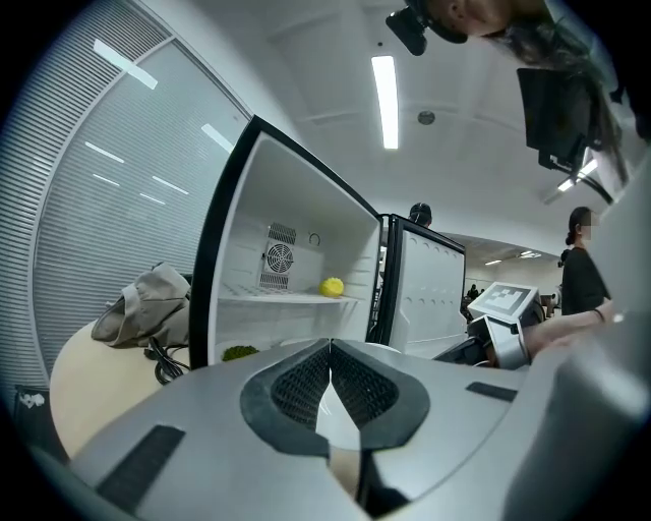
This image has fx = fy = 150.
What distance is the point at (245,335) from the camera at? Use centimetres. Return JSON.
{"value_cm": 35.8}
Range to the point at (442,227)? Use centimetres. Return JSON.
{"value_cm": 222.4}
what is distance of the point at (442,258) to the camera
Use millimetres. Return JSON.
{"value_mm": 464}
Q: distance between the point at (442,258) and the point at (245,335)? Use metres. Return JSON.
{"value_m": 0.663}
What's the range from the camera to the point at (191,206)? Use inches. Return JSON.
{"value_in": 32.7}
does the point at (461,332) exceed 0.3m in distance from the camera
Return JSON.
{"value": true}
